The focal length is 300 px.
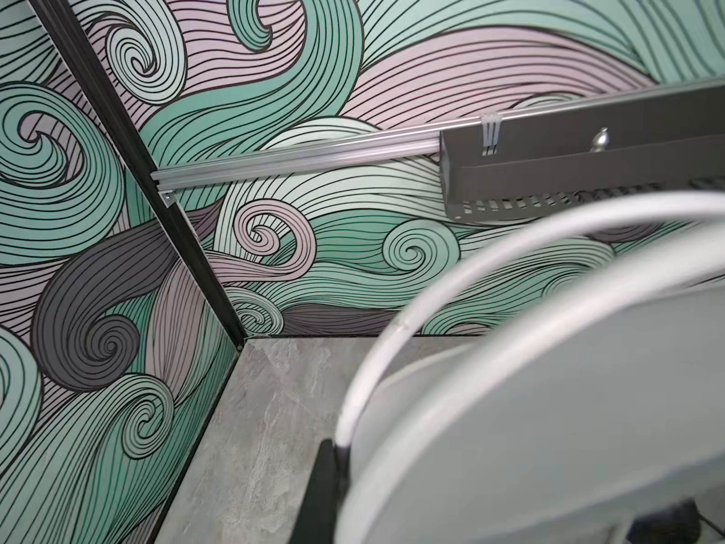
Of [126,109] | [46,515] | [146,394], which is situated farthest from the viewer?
[146,394]

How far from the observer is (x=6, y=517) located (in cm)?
31.6

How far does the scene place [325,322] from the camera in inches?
28.11

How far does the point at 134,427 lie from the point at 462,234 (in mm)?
639

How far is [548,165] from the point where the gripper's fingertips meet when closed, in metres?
0.321

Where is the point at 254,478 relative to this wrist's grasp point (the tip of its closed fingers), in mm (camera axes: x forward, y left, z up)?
(400, 175, -272)

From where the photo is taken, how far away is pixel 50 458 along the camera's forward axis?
0.360 meters

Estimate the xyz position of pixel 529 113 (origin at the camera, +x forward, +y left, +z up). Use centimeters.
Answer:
(39.8, -20.4, 18.2)

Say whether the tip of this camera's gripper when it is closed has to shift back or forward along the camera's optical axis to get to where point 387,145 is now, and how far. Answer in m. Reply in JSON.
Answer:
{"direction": "forward", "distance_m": 0.350}

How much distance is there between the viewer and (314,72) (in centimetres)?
42.1

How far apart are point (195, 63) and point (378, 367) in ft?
1.703

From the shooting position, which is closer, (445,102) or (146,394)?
(445,102)

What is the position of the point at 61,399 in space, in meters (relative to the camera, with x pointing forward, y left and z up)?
(0.378, 0.408, -0.160)

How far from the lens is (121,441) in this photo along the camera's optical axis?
455 millimetres

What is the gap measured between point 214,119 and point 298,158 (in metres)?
0.149

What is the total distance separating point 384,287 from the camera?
0.636m

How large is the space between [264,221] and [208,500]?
45.6 cm

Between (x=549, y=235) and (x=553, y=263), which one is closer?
(x=549, y=235)

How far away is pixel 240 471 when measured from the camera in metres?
0.501

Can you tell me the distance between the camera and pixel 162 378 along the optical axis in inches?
21.27

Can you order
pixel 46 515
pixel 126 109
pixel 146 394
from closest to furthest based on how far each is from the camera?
pixel 46 515, pixel 126 109, pixel 146 394

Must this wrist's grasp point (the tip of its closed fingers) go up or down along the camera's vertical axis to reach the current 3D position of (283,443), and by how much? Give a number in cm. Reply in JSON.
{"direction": "down", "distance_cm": 23.4}

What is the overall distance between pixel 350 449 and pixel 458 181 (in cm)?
30.4

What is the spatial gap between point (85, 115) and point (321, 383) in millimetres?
573

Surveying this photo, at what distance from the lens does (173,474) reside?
0.546 metres

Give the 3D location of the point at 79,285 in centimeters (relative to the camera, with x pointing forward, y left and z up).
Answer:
(41.0, 41.0, -1.8)
